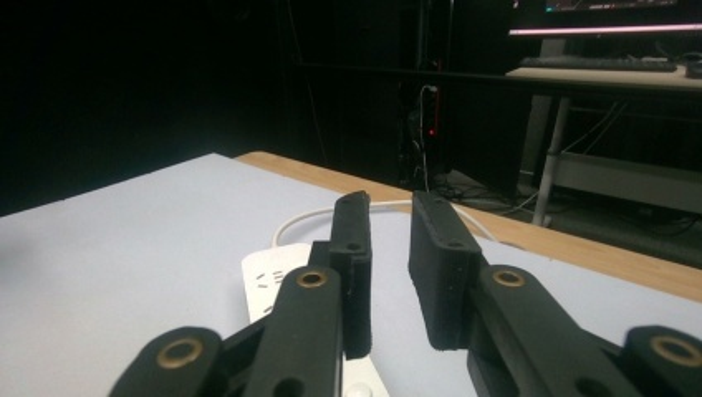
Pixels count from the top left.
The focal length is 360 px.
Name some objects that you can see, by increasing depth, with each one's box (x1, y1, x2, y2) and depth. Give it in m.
- white power strip: [242, 243, 389, 397]; 0.313 m
- white desk: [0, 155, 702, 397]; 0.348 m
- black keyboard: [520, 56, 677, 73]; 1.266 m
- white desk: [507, 66, 702, 225]; 1.357 m

